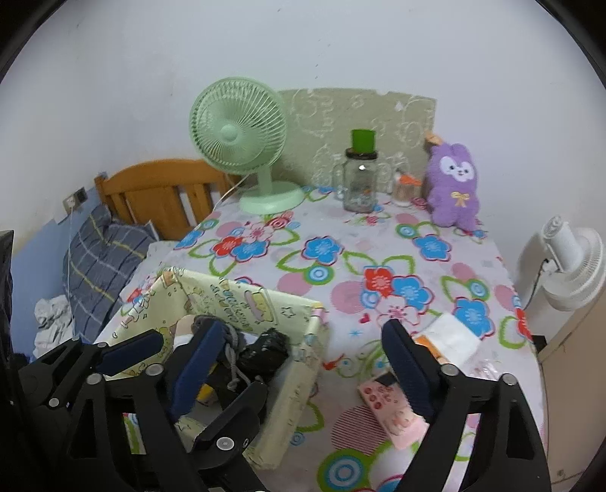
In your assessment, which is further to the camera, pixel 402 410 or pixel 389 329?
pixel 402 410

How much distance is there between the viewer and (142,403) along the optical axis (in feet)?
0.170

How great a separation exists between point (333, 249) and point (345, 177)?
6.97 inches

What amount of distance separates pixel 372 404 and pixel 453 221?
0.432 metres

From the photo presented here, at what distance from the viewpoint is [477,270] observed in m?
0.349

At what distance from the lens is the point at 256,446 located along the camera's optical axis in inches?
4.50

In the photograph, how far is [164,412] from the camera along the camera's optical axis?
0.051 meters

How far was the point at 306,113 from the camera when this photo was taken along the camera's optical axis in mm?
533

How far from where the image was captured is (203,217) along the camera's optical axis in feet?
2.690

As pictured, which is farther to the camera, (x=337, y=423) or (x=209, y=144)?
(x=209, y=144)

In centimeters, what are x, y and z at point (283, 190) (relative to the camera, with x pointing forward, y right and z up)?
(59.6, -4.5, 18.1)

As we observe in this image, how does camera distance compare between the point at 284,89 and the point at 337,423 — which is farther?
the point at 284,89

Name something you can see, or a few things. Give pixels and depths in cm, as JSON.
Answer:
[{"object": "pink packet", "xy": [394, 413], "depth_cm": 19.2}, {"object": "purple plush", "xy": [455, 181], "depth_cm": 42.1}, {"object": "yellow cartoon-print fabric box", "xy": [235, 299], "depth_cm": 24.3}]

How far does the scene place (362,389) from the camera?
0.731 feet

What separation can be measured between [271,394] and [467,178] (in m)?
0.564

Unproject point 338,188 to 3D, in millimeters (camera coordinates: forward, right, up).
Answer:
(638, 106, 203)

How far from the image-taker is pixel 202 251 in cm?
45.3

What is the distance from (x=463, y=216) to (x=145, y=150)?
43.35 inches
